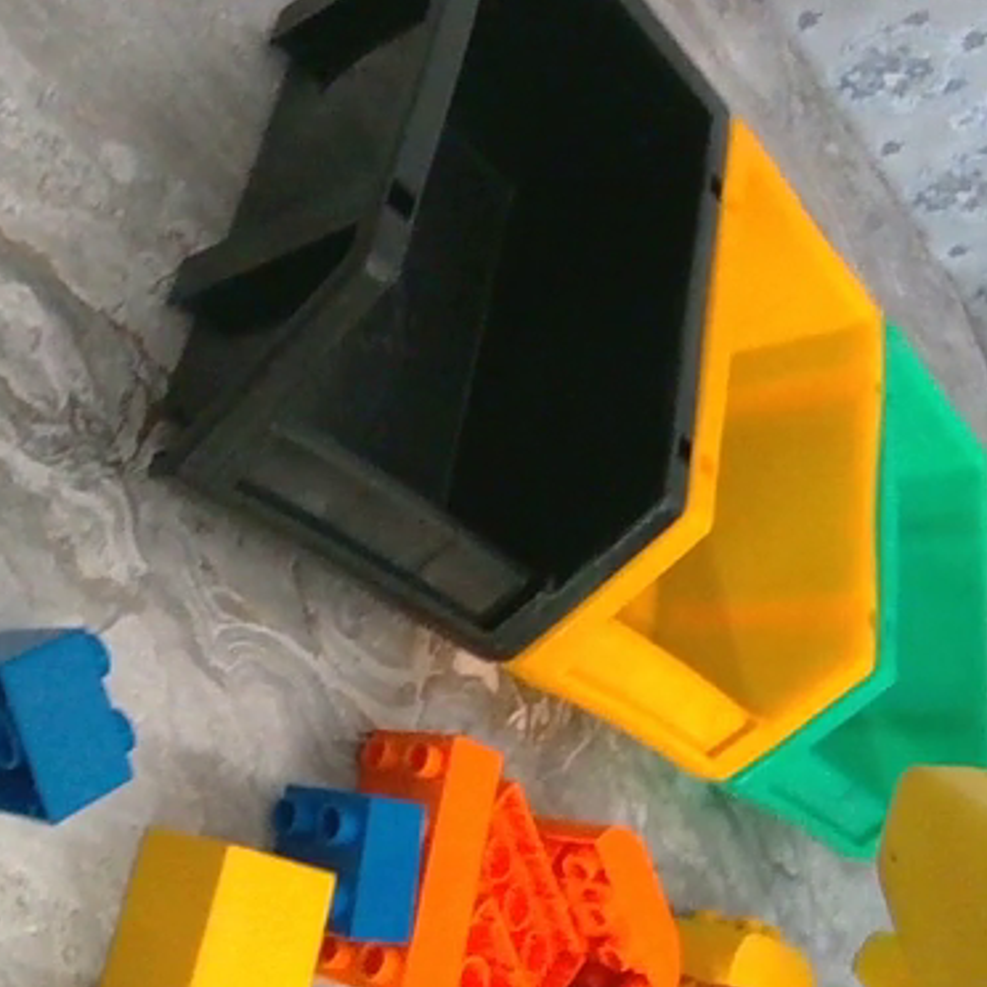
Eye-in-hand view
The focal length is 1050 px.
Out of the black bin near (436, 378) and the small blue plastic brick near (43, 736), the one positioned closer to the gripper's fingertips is the small blue plastic brick.
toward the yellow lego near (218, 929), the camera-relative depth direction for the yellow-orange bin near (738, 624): closer
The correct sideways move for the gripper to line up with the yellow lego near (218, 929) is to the left.
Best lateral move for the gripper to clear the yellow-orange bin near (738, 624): left.
